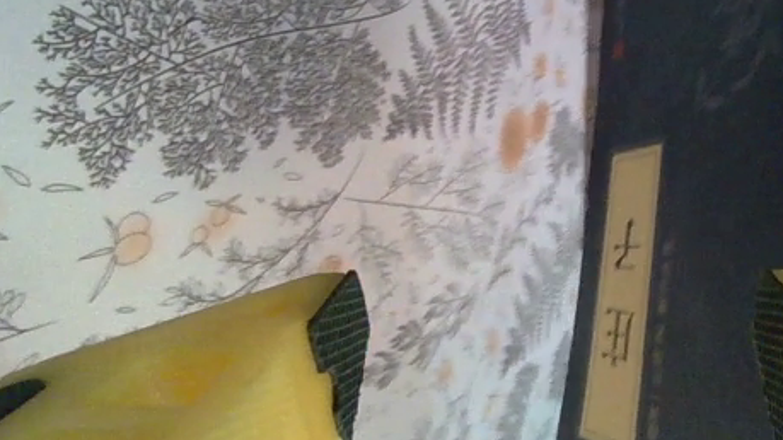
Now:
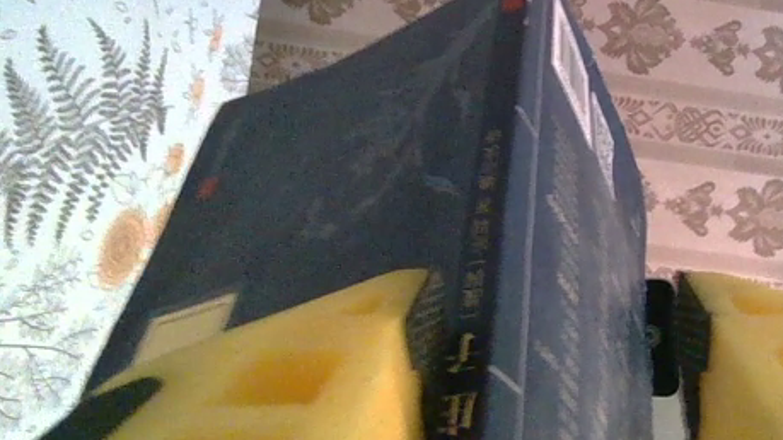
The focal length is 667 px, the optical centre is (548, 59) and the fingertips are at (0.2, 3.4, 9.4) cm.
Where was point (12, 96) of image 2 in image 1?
[430, 23]
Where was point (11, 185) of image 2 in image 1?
[438, 91]
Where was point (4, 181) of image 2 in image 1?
[434, 89]
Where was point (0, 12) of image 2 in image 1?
out of view
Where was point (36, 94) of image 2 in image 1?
[444, 20]
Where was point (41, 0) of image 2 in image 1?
out of view
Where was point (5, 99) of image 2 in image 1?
[426, 26]
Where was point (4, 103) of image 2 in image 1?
[426, 29]
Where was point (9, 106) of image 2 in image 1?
[429, 31]
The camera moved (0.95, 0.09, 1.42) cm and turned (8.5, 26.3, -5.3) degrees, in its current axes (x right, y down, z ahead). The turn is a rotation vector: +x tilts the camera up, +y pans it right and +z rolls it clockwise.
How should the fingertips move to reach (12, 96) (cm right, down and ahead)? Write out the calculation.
Same point in image 1: (430, 23)
Lens distortion: too large to triangulate
Depth by eye ≈ 25.2 cm
Right of the camera ≈ -20.5 cm
Down from the camera ≈ 1.4 cm
From the fingertips = (right, down, depth) - fingertips = (-20.5, 1.4, 25.2) - (0.2, 3.4, 9.4) = (-20.7, -2.0, 15.8) cm
Between the fingers? no
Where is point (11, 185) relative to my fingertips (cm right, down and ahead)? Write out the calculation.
Same point in image 1: (438, 91)
Lens distortion: too large to triangulate
Depth by eye ≈ 25.9 cm
Right of the camera ≈ -21.2 cm
Down from the camera ≈ 5.0 cm
From the fingertips = (right, down, depth) - fingertips = (-21.2, 5.0, 25.9) - (0.2, 3.4, 9.4) = (-21.4, 1.6, 16.5) cm
Between the fingers? no
